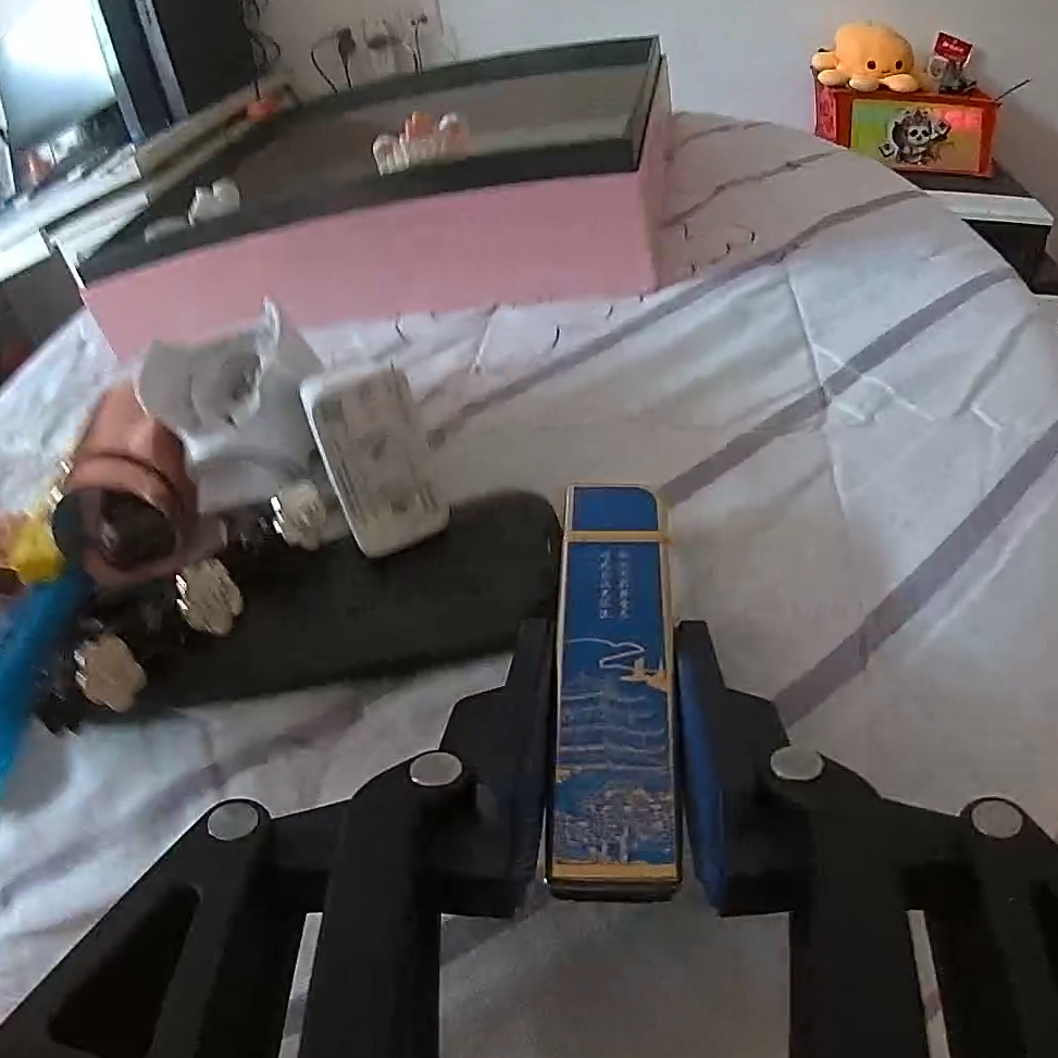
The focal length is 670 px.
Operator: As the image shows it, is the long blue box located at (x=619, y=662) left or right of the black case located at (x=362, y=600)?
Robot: right
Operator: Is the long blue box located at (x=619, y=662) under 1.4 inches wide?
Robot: yes
